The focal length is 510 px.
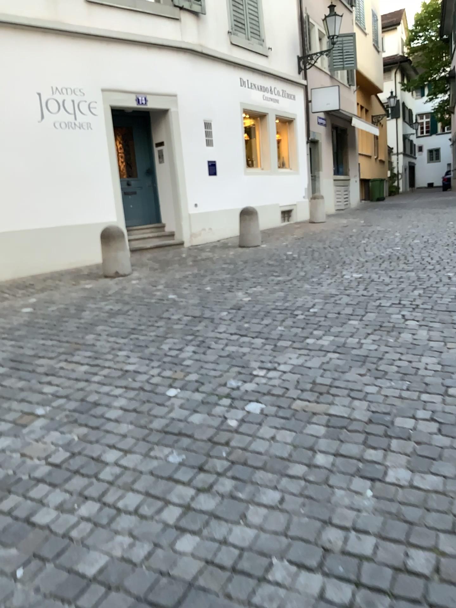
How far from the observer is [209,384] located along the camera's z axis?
317 centimetres

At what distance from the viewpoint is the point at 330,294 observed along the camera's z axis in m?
4.95

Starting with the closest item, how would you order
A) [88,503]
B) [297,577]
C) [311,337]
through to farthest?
[297,577] < [88,503] < [311,337]

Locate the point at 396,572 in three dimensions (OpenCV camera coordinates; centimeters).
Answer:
(54, 88, 163)

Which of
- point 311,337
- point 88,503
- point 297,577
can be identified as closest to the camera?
point 297,577

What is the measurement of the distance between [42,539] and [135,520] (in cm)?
34

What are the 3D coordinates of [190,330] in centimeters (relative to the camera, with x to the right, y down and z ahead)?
(-30, 27, 420)

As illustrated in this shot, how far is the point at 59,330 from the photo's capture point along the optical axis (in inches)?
177

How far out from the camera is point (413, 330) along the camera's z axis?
386 centimetres

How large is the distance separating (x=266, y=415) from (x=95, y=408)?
3.28ft

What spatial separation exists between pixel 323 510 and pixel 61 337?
2985 mm

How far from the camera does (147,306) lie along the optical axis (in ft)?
16.3

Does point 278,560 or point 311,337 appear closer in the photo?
point 278,560

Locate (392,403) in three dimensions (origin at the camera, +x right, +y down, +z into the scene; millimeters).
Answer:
(885, 571, 2736)

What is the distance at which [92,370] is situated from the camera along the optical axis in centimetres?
355

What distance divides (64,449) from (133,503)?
2.05 ft

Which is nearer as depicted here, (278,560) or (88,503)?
(278,560)

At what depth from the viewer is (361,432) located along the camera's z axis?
2479 mm

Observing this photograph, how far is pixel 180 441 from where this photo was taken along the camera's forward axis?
8.29 ft

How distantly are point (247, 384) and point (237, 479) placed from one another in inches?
38.3

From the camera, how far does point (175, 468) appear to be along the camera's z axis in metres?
2.31

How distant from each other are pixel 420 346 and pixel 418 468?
1.50 meters
